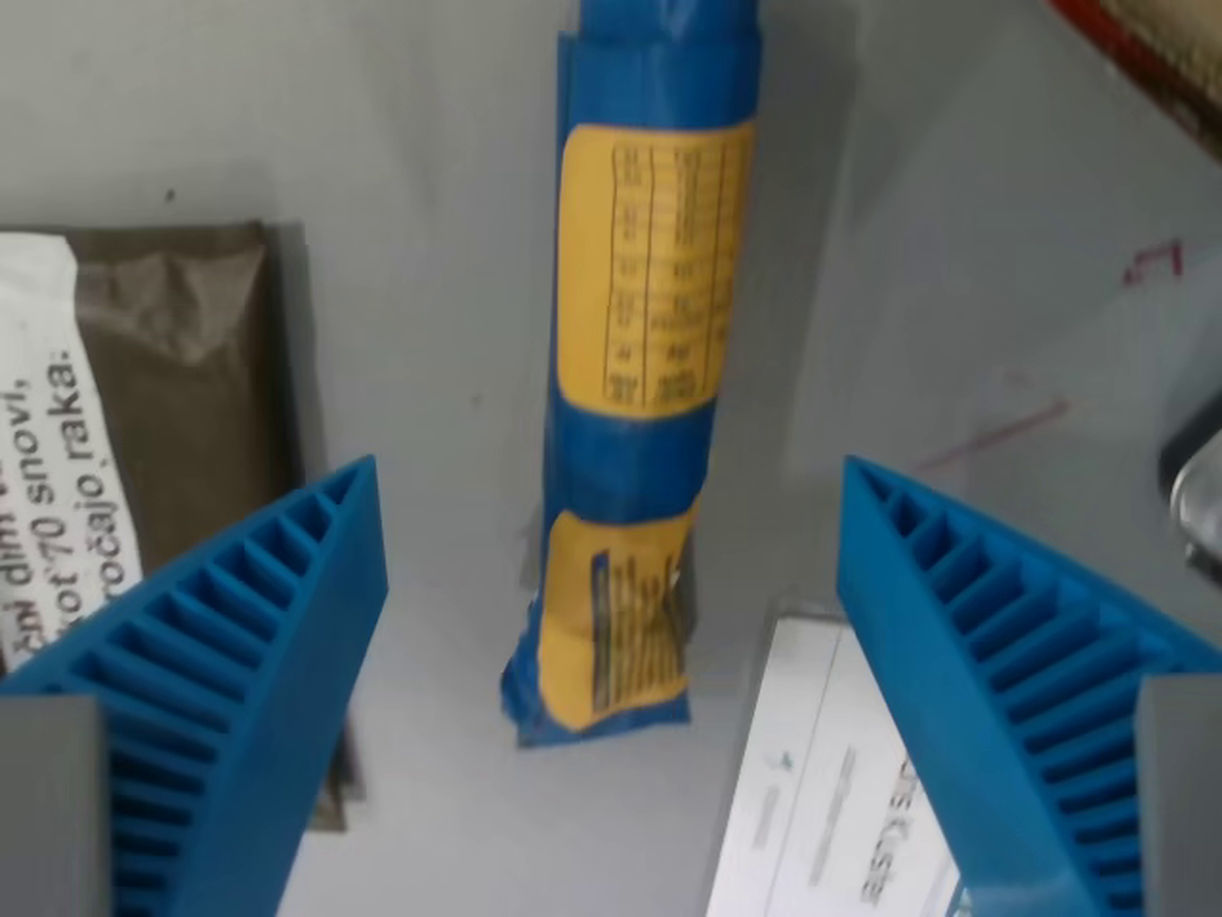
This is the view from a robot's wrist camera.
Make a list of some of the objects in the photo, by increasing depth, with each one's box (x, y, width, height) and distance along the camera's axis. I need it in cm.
blue cylindrical snack package: [502, 0, 258, 745]; 18.2 cm
white card: [706, 617, 253, 300]; 28.0 cm

